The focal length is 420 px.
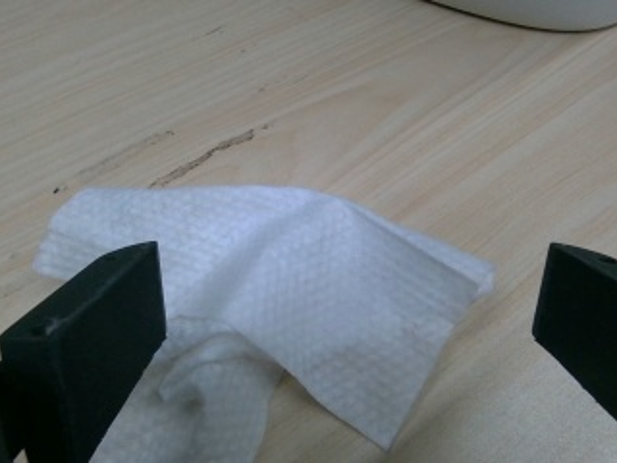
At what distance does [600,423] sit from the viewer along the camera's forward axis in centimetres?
12.3

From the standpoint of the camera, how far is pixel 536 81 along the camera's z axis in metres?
0.199

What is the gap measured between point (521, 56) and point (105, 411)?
0.230 meters

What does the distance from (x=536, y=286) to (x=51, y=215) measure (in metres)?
0.191

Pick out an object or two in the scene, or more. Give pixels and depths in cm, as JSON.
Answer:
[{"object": "crumpled tissue", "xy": [290, 299], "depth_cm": 13.4}]

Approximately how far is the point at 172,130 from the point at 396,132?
103mm

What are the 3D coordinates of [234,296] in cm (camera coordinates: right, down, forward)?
(-2.3, 2.0, 13.0)

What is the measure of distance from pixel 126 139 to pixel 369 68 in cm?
12.2

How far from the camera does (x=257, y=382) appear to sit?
0.418 ft

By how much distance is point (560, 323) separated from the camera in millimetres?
85

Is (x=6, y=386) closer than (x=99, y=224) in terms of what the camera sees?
Yes

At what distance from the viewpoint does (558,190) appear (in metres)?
0.167

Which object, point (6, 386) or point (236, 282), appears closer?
point (6, 386)

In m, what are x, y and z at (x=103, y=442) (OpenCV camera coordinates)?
(-0.057, 0.059, 0.116)

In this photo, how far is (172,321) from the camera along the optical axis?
0.417 ft

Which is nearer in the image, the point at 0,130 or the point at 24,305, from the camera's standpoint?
the point at 24,305

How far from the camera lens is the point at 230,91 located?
206mm

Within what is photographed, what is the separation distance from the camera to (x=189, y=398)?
0.124 meters
